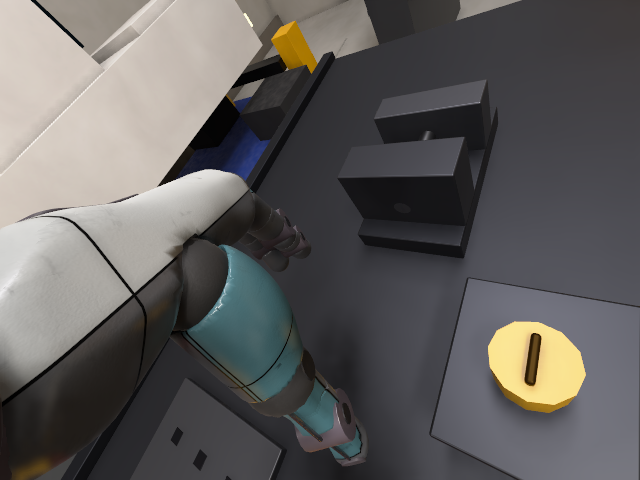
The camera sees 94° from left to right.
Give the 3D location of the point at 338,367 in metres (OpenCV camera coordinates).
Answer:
(0.022, 0.148, 0.349)

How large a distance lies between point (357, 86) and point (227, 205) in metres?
0.643

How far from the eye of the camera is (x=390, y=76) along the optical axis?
24.42 inches

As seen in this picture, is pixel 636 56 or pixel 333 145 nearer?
pixel 636 56

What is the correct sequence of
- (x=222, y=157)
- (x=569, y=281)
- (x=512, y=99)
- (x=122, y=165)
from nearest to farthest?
1. (x=569, y=281)
2. (x=512, y=99)
3. (x=122, y=165)
4. (x=222, y=157)

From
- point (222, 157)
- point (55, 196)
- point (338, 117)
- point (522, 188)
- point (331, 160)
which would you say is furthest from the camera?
point (222, 157)

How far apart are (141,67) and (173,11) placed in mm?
364

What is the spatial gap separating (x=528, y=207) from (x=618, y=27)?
315 millimetres

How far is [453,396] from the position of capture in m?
0.205

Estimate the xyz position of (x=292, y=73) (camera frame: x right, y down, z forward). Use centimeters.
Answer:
(-18.5, -112.0, 201.4)

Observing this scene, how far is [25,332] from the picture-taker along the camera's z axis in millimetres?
53

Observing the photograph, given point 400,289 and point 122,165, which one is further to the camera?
point 122,165

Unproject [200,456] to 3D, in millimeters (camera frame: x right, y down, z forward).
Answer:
(-143, 259, 359)

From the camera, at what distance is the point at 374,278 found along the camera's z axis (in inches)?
15.26

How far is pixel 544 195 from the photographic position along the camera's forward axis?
338 millimetres

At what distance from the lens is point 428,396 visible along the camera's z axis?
29.0cm

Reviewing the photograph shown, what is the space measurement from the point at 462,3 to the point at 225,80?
1.880m

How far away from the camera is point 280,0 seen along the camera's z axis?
3.772 metres

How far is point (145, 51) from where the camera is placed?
1451 millimetres

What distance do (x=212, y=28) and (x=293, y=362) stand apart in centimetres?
211.0

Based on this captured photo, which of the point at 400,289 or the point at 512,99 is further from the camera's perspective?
the point at 512,99

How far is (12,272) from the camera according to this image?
5.7 centimetres

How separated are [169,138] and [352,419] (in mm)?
1763
